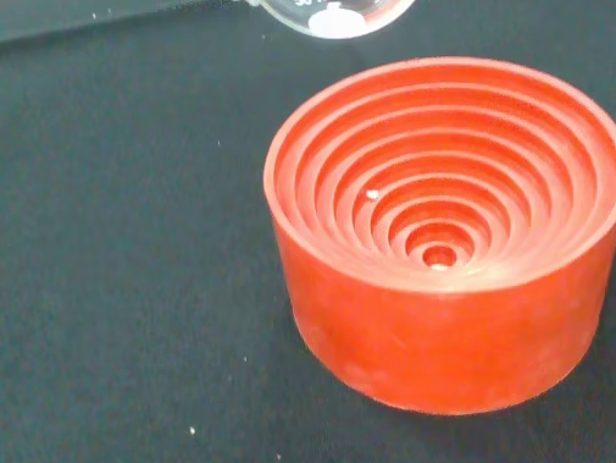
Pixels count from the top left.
**the red ribbed stand, width**
Something like 3.5 inches.

**Give the depth of the red ribbed stand relative to the camera.**
Its depth is about 9.1 inches.

